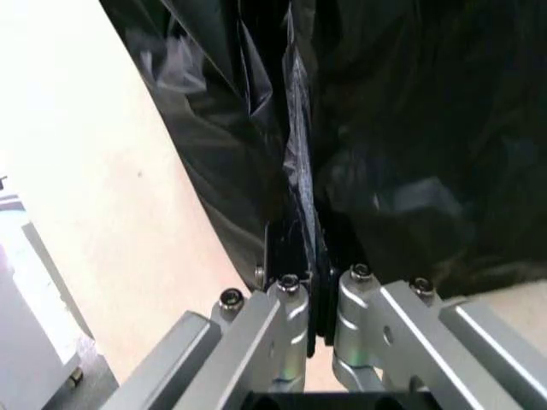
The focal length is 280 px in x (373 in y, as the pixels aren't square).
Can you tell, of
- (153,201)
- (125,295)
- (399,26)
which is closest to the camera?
(399,26)

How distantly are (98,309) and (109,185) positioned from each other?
21.6 centimetres

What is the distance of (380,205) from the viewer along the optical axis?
20.3 centimetres

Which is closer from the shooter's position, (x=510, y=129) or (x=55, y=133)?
(x=510, y=129)

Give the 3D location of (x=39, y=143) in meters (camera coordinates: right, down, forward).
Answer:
(-0.337, -0.068, 0.397)

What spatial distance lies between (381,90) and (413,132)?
33mm

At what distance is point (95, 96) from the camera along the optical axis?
0.334m

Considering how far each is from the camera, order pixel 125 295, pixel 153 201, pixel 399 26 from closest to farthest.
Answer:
1. pixel 399 26
2. pixel 153 201
3. pixel 125 295

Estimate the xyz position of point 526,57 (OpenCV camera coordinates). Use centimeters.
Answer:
(16.1, -7.1, 17.4)

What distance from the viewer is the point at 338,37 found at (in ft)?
0.606

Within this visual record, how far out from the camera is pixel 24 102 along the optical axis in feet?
1.239

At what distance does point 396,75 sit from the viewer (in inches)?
7.54

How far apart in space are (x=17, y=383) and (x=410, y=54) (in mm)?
1257

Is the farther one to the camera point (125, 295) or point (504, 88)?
point (125, 295)

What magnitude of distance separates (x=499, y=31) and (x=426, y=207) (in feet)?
0.310

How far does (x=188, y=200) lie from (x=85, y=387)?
41.28 inches

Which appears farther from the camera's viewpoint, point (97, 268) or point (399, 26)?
point (97, 268)

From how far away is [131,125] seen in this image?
333 mm

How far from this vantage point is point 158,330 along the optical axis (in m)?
0.455

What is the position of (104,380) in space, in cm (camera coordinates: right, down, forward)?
(-62.6, 48.9, 102.6)

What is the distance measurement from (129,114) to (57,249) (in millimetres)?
287

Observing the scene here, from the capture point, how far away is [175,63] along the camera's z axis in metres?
0.185

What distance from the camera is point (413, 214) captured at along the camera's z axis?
207mm
